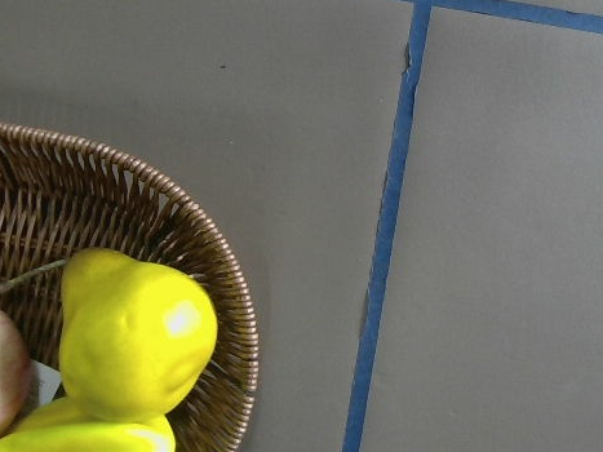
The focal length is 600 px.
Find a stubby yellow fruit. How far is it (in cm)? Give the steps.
Location: (138, 337)
Opposite edges: (135, 422), (141, 263)
Size in the image = √((141 - 135)² + (422 - 263)²) = 159 px
Physical size ≈ 7.6 cm
Distance = focal length × physical size / size in the image = 600 × 7.6 / 159 = 28.7 cm
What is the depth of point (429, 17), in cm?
35.1
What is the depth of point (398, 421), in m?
0.359
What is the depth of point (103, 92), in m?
0.346
